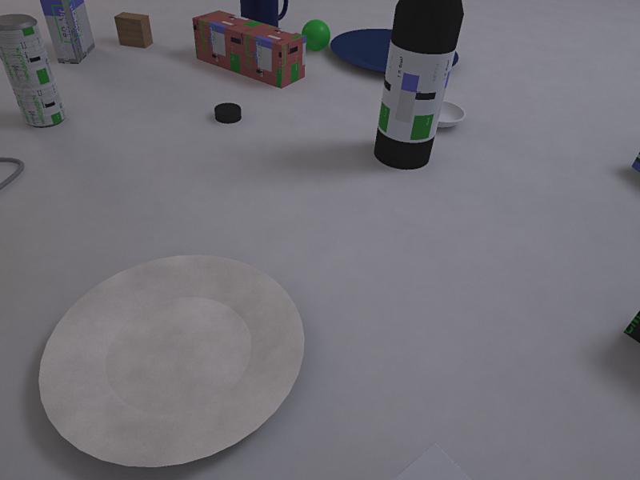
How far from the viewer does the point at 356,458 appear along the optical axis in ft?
1.09

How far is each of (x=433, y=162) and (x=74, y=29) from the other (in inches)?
25.30

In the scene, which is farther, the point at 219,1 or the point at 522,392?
the point at 219,1

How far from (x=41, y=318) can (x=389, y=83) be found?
1.453 ft

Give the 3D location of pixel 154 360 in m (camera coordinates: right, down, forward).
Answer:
(-0.132, 0.096, 0.379)

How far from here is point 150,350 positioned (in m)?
0.39

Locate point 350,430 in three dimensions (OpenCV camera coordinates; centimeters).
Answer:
(2.2, 13.9, 34.9)

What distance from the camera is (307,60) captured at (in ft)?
2.96

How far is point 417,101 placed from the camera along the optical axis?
0.56 meters

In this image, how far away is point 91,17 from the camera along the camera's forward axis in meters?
1.02

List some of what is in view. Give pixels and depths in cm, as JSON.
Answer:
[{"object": "box", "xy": [250, 48], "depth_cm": 78.9}, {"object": "cap", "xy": [227, 113], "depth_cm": 68.6}, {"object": "block", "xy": [134, 30], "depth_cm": 88.0}, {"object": "can", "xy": [30, 71], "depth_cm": 60.2}]

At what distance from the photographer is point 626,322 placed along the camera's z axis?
0.45 meters

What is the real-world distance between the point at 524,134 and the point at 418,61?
0.913 ft

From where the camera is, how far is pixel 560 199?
1.949ft

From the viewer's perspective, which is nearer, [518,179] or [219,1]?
[518,179]

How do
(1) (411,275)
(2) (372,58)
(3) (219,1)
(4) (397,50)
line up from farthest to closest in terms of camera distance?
(3) (219,1)
(2) (372,58)
(4) (397,50)
(1) (411,275)

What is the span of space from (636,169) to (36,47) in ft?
2.65

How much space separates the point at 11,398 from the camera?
0.35 metres
